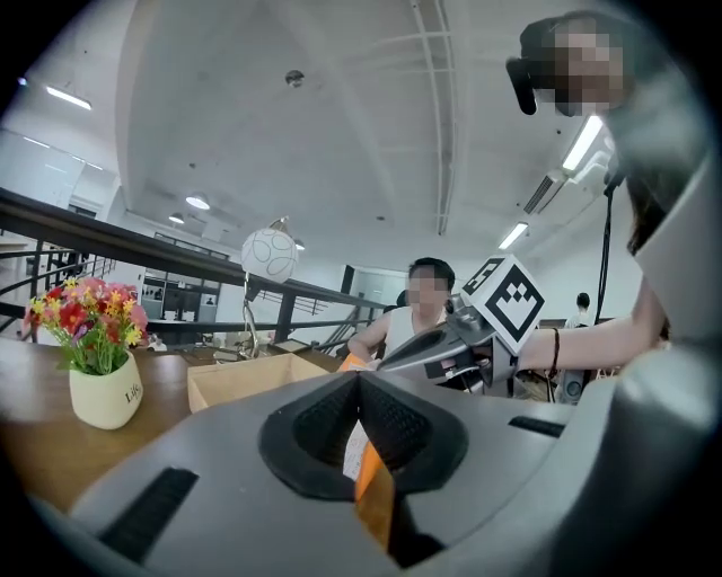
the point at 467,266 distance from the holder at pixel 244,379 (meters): 5.10
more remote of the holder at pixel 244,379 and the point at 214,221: point at 214,221
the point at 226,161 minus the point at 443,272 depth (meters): 1.86
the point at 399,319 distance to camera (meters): 0.81
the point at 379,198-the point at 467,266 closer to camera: point at 379,198
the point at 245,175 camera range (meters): 3.05
